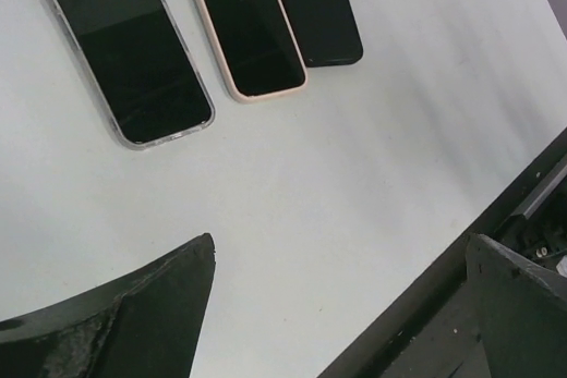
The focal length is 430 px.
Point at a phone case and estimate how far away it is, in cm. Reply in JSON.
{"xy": [58, 11], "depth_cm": 29.7}
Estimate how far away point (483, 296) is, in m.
0.13
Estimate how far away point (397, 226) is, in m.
0.43
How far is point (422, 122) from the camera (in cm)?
47.3
